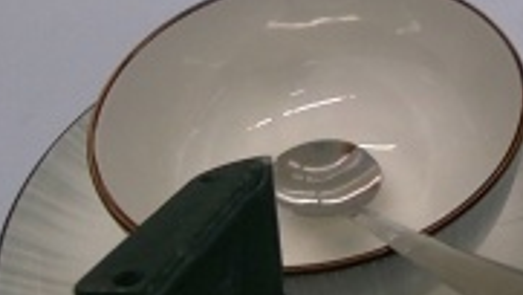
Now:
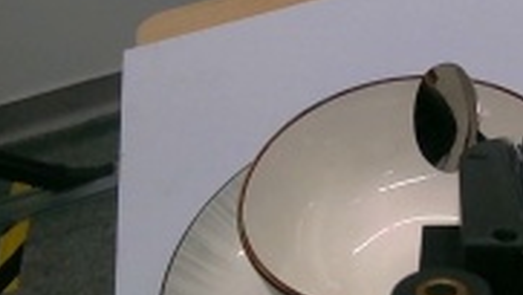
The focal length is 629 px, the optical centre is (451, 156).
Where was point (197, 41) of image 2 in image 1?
out of view
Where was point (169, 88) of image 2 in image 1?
out of view
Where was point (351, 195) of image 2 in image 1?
[247, 119]
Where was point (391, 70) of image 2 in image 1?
out of view
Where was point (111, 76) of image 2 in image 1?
out of view
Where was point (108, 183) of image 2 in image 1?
out of view
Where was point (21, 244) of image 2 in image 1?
out of view
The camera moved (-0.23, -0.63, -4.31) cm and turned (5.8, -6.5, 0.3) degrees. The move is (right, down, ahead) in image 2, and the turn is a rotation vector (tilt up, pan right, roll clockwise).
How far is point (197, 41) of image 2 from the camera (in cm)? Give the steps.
In image 1: out of view, so can't triangulate
Depth ≈ 44.1 cm
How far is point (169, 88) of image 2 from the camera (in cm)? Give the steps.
In image 1: out of view, so can't triangulate
Depth ≈ 40.3 cm
